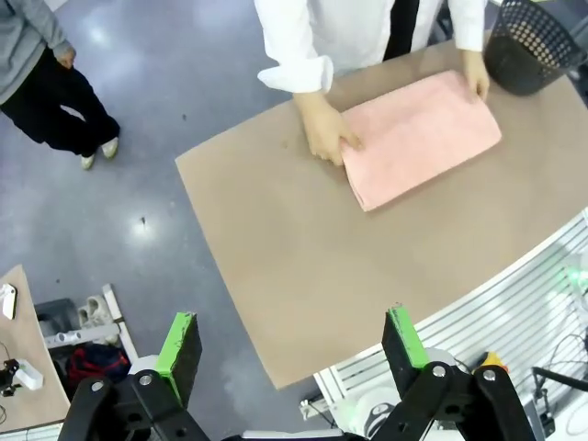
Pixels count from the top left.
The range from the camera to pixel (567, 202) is 68.4 centimeters.
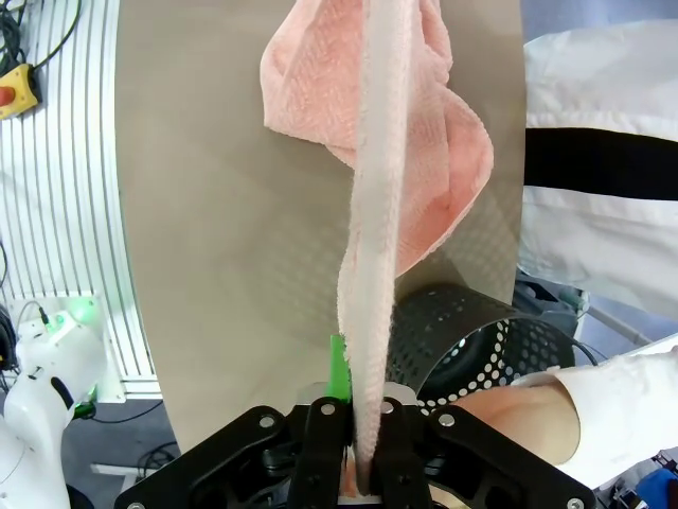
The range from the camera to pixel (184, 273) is 50.0 centimeters.
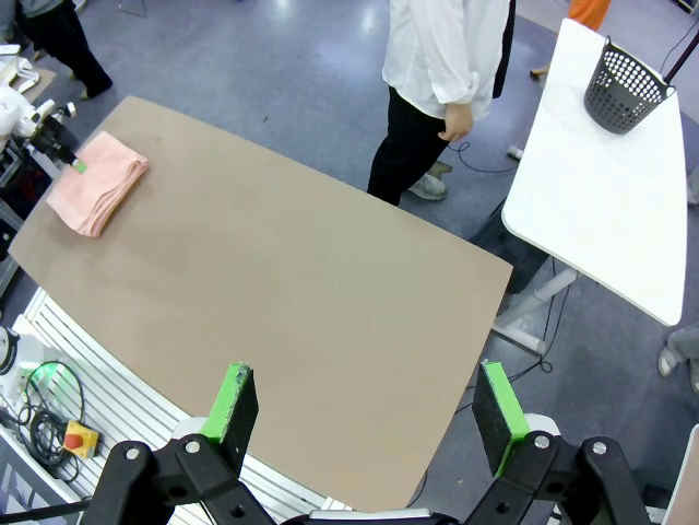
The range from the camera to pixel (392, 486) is 65.9 centimeters.
